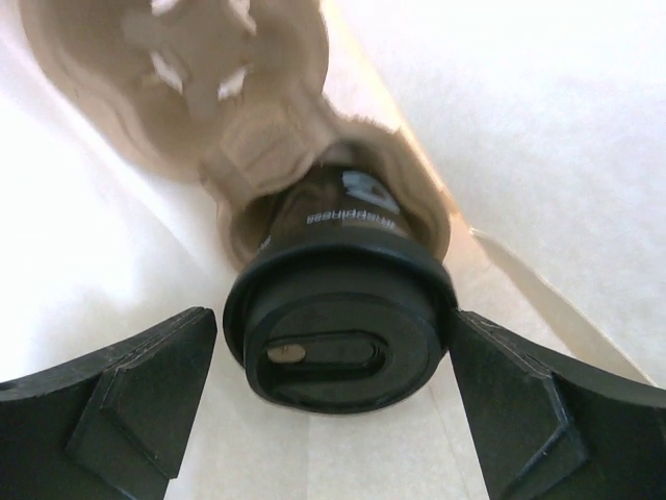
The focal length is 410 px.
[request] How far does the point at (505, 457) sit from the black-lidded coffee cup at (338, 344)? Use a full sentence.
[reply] Going straight from the black-lidded coffee cup at (338, 344) to the point at (505, 457) covers 0.055 metres.
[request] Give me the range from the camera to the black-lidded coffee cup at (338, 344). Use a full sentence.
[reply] Looking through the camera, the black-lidded coffee cup at (338, 344) is about 0.130 metres away.
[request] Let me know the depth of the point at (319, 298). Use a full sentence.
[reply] Seen from the camera, the point at (319, 298) lies at a depth of 0.117 metres.
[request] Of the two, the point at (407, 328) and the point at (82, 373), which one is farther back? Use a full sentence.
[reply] Depth comparison of the point at (407, 328) and the point at (82, 373): the farther is the point at (407, 328).
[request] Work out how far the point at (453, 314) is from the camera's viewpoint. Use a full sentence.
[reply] The distance between the lens and the point at (453, 314) is 0.139 metres.
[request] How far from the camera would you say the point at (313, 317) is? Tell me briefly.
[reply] The point at (313, 317) is at a depth of 0.121 metres.
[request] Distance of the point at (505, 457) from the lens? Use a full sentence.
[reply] Seen from the camera, the point at (505, 457) lies at a depth of 0.100 metres.
